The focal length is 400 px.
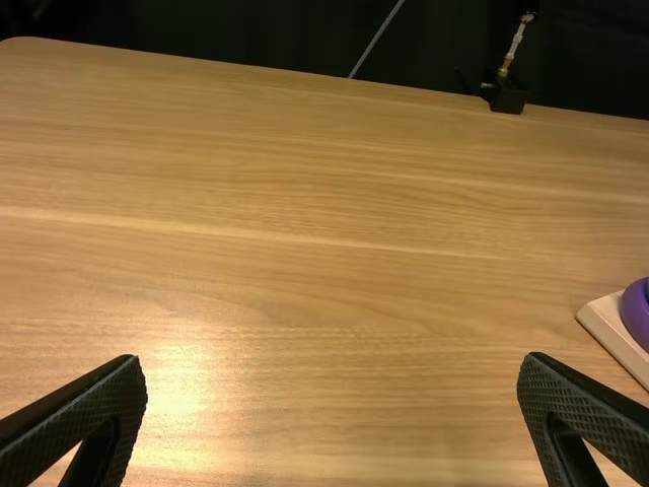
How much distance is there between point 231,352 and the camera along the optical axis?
0.23 m

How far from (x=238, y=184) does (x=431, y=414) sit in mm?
242

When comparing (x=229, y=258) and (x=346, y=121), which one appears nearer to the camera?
(x=229, y=258)

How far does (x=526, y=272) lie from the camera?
12.55 inches

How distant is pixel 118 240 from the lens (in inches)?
11.21

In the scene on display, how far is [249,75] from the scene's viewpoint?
1.767 ft

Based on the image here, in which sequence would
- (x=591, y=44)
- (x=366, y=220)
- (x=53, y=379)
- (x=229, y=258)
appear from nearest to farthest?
(x=53, y=379)
(x=229, y=258)
(x=366, y=220)
(x=591, y=44)

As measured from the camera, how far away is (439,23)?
22.61 inches

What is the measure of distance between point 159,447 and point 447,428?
14.9cm

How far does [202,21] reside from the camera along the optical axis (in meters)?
0.56

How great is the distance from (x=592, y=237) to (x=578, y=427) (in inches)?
14.51

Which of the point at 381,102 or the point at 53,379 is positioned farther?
the point at 381,102

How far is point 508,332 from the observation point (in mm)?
271

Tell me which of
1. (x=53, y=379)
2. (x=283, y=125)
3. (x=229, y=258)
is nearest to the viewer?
(x=53, y=379)

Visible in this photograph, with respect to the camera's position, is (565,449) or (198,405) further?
(198,405)

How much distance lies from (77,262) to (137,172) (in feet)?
0.36

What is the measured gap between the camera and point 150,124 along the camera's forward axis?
0.41 metres

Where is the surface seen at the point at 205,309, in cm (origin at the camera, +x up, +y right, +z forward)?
(-4.3, -7.8, 25.2)

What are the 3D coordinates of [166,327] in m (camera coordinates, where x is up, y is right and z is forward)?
(-0.052, -0.097, 0.239)

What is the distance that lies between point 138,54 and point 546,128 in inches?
22.53

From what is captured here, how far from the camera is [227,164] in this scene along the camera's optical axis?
14.69 inches

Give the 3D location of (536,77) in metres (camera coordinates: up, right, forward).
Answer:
(0.281, 0.358, 0.674)

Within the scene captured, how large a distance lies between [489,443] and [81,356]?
0.23 metres
